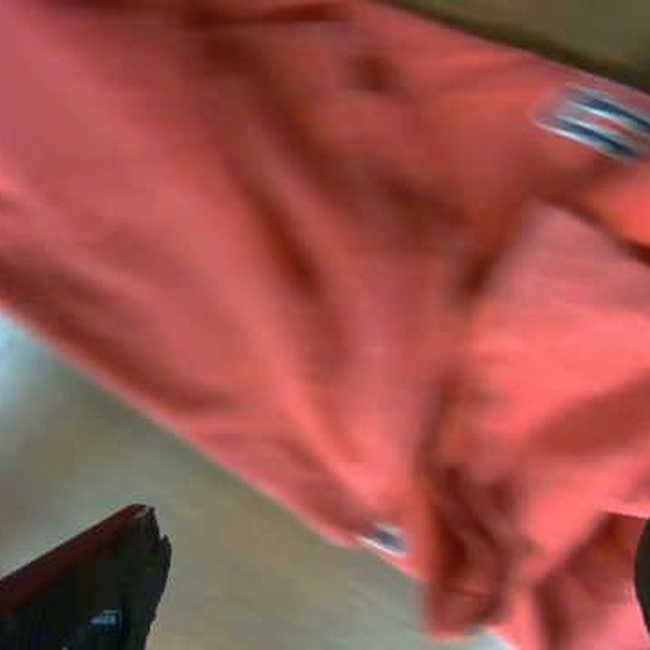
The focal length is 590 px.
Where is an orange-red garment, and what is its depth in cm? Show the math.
Pixel: (504, 342)
Edges: (414, 565), (491, 44)
Apparent span = √((491 − 414)² + (565 − 44)²) = 527 px
True span ≈ 20.7 cm
Depth = focal length × true span ÷ apparent span = 590 × 20.7 ÷ 527 = 23.2 cm
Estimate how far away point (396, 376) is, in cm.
23.6
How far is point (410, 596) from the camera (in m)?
0.286
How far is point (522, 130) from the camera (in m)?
0.220
